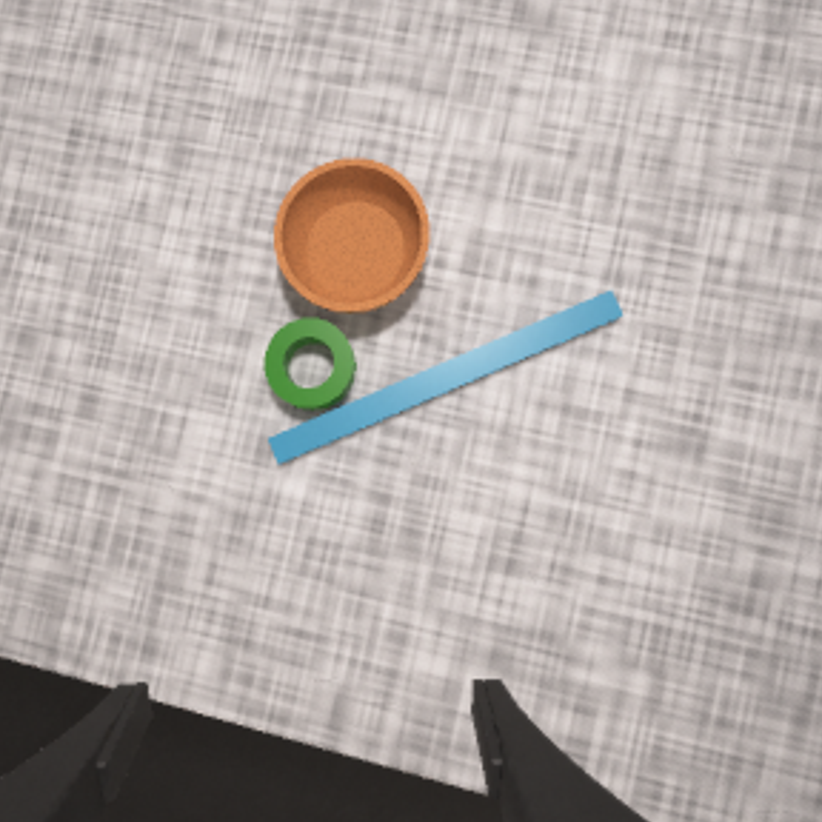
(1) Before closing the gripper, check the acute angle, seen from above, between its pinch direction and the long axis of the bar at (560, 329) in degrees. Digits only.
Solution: 22
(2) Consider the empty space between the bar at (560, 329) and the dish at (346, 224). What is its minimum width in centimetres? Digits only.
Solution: 4.7
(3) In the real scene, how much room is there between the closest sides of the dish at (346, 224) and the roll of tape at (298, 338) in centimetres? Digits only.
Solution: 0.7
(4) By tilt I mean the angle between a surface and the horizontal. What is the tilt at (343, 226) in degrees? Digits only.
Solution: 0
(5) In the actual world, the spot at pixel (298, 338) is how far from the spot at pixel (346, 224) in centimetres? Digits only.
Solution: 8.4
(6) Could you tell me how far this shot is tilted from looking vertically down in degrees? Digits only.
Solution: 6
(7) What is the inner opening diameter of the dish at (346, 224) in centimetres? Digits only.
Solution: 8.6
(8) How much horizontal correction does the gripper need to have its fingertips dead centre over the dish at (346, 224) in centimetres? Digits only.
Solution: 18.8
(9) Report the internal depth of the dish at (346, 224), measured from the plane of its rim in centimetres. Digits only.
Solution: 2.5
